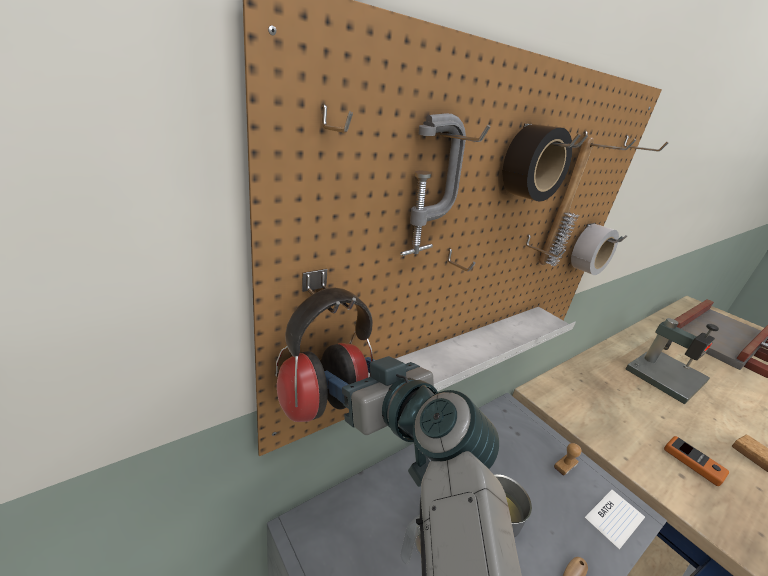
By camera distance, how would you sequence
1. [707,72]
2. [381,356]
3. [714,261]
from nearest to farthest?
[381,356] → [707,72] → [714,261]

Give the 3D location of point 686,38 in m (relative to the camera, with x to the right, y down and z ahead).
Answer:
(0.662, -0.546, 0.831)

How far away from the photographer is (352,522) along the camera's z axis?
75.6 centimetres

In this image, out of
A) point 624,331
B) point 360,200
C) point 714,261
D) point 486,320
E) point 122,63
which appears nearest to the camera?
point 122,63

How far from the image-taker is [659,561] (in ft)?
4.663

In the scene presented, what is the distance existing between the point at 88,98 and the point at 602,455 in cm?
121.4

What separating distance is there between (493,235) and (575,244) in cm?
31.8

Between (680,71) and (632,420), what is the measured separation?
927 millimetres

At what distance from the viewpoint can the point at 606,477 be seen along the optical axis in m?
0.931

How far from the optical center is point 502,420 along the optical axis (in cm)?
105.1

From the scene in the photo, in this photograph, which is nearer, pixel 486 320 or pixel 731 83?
pixel 486 320

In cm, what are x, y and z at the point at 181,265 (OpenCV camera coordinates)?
(-22.6, -2.5, 42.3)

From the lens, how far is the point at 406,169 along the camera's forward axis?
20.40 inches

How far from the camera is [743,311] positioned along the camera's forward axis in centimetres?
325.6

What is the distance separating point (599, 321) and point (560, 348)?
23.7cm

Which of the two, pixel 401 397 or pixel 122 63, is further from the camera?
pixel 401 397

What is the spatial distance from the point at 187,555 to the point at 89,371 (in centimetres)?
43.6

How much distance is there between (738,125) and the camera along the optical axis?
1288mm

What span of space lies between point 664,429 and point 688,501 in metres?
0.243

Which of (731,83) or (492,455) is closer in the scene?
(492,455)

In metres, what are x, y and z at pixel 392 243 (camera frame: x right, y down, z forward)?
(0.013, -0.066, 0.566)

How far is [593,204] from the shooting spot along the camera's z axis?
0.886 metres

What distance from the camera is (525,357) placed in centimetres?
112.9
